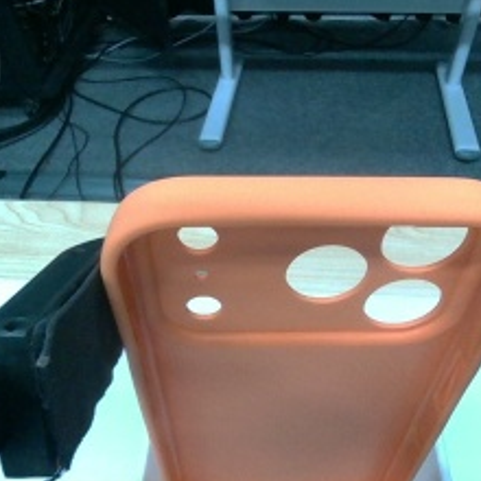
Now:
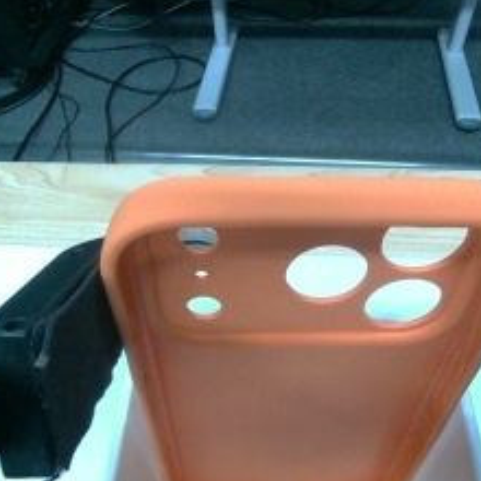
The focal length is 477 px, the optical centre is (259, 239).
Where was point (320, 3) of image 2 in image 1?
[322, 37]
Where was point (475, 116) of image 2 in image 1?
[473, 148]
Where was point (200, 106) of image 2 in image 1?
[205, 136]
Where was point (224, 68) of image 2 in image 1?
[229, 100]
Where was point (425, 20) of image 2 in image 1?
[424, 54]
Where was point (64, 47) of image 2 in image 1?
[75, 78]
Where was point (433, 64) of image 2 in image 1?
[432, 96]
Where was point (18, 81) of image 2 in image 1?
[30, 111]
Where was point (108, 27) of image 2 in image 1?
[117, 59]
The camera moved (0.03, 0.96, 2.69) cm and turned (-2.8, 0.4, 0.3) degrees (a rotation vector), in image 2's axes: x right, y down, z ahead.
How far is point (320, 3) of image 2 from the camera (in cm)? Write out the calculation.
Match in image 1: (322, 37)
Lens distortion: small
With the camera's turn undone = (322, 37) rotated by (2.8, -0.4, -0.3) degrees = (319, 9)
Disparity in y = 9 − 3 = 6 px, too small to triangulate
Estimated depth ≈ 181.8 cm
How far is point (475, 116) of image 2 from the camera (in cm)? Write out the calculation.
Match in image 1: (473, 148)
Lens distortion: small
With the camera's turn undone = (473, 148) rotated by (2.8, -0.4, -0.3) degrees = (471, 123)
Disparity in y = 123 − 116 = 7 px, too small to triangulate
Estimated depth ≈ 130.9 cm
